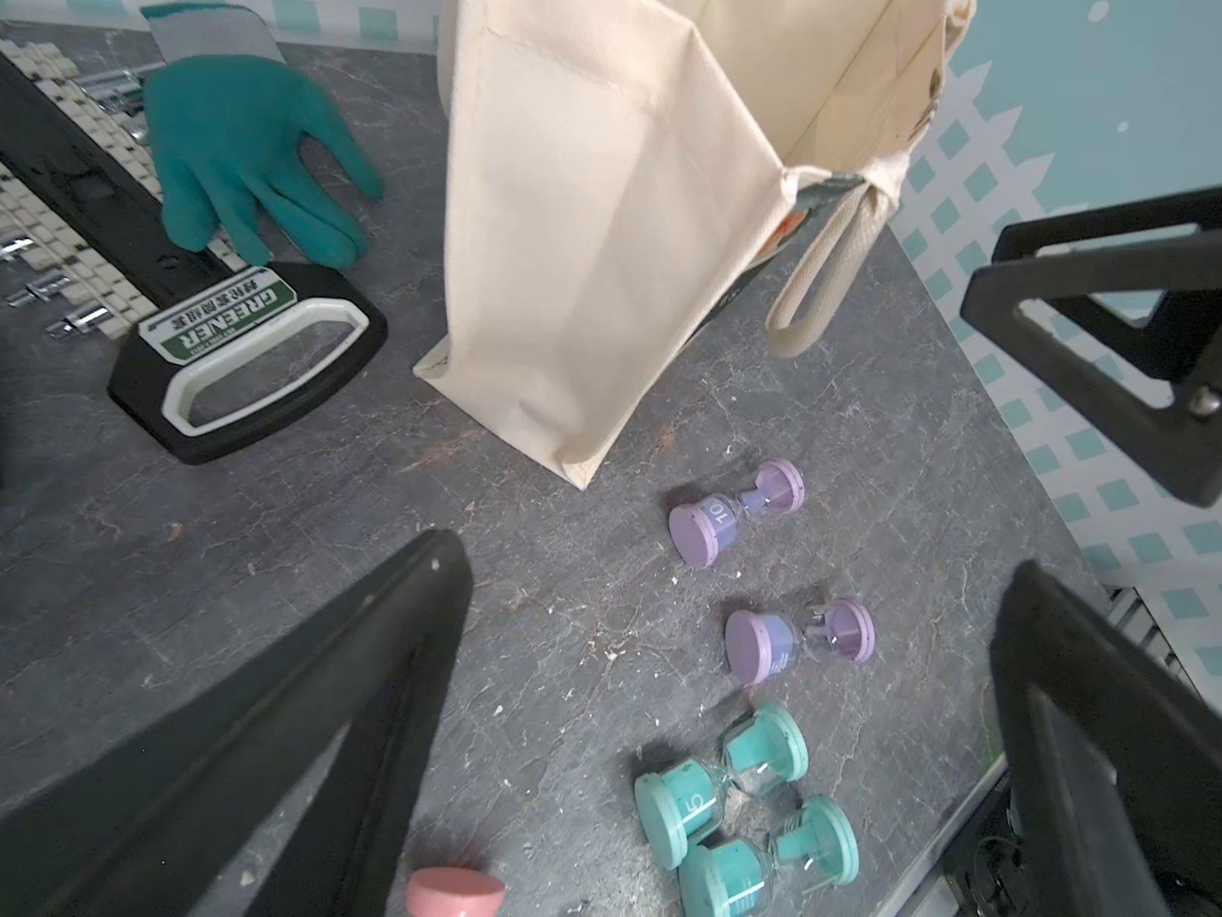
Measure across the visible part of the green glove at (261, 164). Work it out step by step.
Actual span ≈ 13.0 cm
Opposite edges: (258, 264), (266, 58)
Apparent span = √((266 - 258)² + (264 - 58)²) = 206 px
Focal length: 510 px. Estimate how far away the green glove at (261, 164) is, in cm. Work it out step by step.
Depth = focal length × actual span / apparent span = 510 × 13.0 / 206 = 32.2 cm
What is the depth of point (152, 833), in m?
0.047
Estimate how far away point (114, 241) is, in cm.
28.4
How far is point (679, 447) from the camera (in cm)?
40.9
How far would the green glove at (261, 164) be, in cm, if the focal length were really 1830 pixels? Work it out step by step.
Depth = focal length × actual span / apparent span = 1830 × 13.0 / 206 = 115.5 cm
